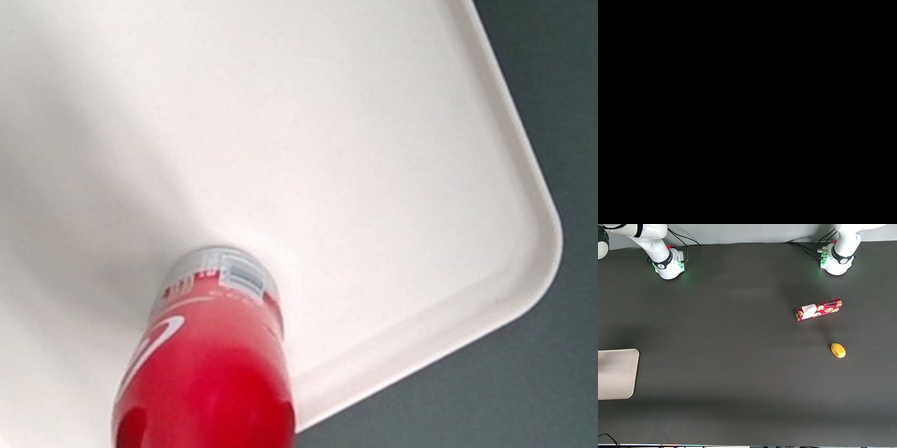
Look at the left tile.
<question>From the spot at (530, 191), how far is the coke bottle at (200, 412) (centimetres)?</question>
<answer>20</answer>
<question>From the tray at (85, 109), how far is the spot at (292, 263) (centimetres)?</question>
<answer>11</answer>
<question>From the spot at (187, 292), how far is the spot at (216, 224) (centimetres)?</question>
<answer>6</answer>
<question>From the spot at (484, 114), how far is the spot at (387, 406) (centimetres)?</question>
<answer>14</answer>
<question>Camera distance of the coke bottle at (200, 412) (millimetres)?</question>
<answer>163</answer>
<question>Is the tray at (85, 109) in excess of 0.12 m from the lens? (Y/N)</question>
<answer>Y</answer>
